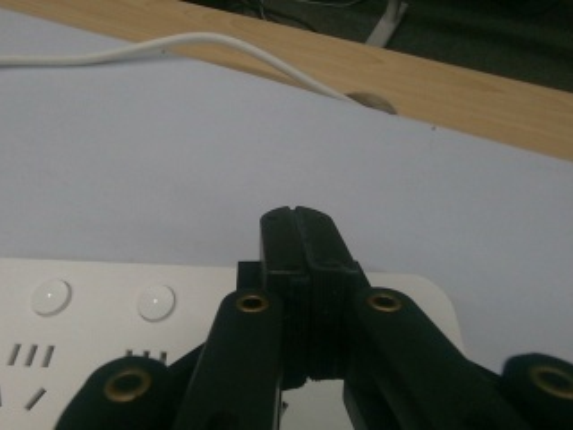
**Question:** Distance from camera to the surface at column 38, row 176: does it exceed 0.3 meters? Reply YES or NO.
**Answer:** NO.

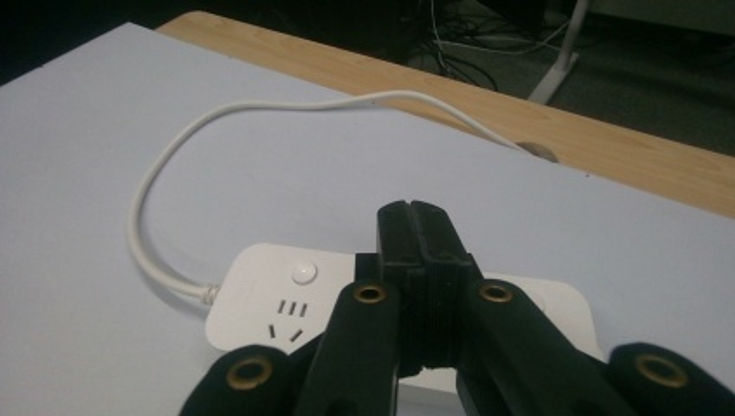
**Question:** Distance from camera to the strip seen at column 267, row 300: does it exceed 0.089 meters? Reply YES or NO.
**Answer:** YES.

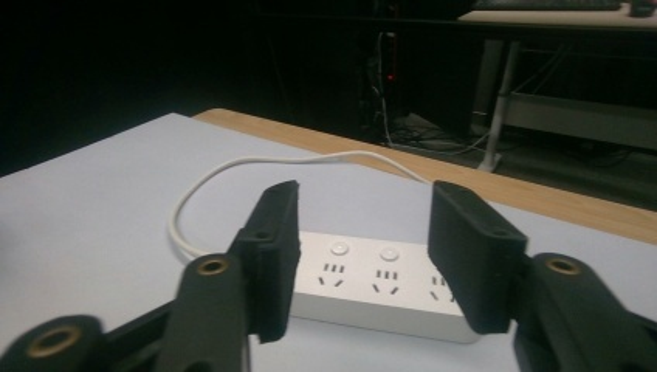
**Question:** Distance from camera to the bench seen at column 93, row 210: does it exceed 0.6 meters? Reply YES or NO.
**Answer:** NO.

